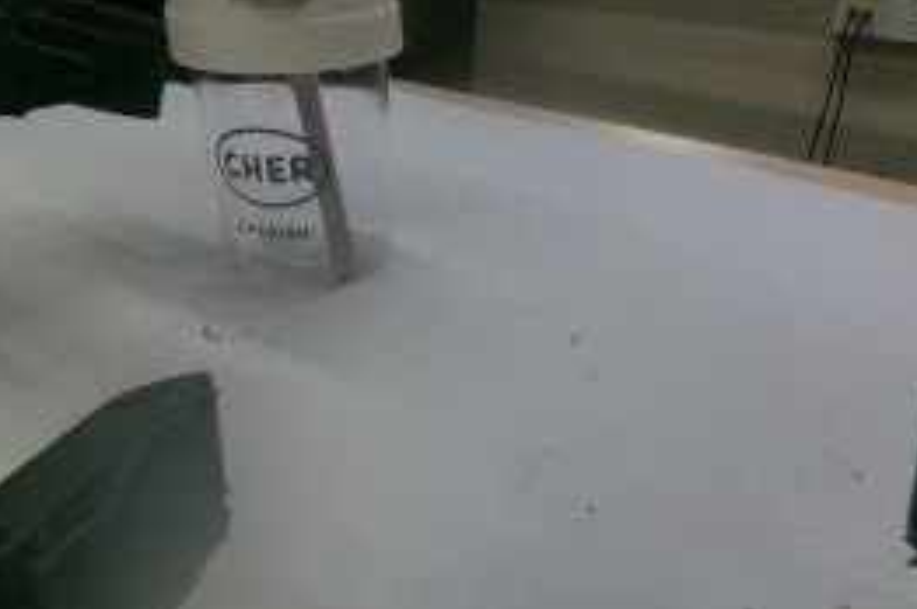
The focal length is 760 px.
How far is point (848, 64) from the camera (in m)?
1.36
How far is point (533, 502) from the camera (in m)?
0.20
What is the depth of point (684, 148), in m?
0.54
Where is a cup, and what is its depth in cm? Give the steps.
Pixel: (281, 19)
Edges: (201, 119), (386, 119)
Span in the image = 386 - 201 = 185 px
Actual span ~ 6.6 cm
Depth = focal length * actual span / span in the image = 760 * 6.6 / 185 = 27.1 cm
